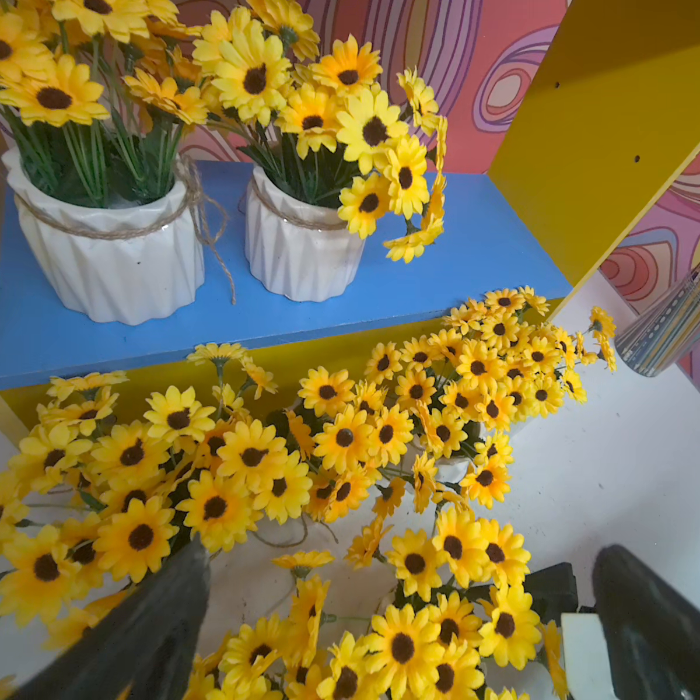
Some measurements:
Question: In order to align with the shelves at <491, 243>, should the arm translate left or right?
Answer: Looks like right.

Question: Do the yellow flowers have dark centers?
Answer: Yes, the yellow flowers have dark brown centers.

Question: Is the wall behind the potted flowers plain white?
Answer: No, it has a colorful pattern of swirling pink, red and purple shapes.

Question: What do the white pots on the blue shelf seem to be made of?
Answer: They seem to be made of white ceramic.

